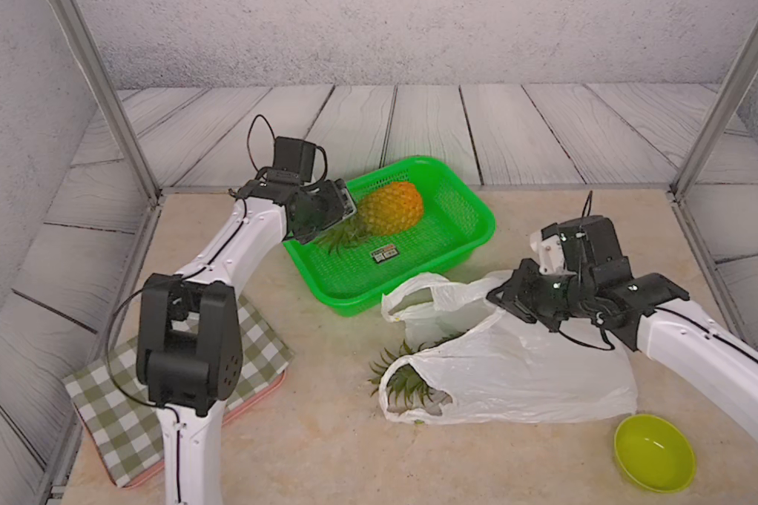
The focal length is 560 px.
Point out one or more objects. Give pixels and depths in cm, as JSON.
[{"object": "lime green bowl", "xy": [653, 454], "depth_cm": 85.4}]
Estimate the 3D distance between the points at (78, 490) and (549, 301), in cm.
74.5
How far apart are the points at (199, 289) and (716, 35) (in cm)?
97.3
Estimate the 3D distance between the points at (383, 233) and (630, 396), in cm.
51.3
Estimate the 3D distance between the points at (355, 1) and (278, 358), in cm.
62.3
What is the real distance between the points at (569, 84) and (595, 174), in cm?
26.1
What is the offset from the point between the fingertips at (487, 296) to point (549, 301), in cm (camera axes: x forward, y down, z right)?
-11.8, -0.7, 5.9
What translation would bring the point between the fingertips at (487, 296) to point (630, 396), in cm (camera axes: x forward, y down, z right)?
2.4, 15.8, 22.5
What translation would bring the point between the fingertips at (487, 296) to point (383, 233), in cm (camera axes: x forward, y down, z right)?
25.6, -9.3, -15.8
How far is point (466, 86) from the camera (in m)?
1.09
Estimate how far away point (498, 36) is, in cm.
100.8
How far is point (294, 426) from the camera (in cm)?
89.9
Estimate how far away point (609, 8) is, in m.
0.97
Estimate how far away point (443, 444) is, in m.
0.88
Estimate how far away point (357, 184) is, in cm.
113.0
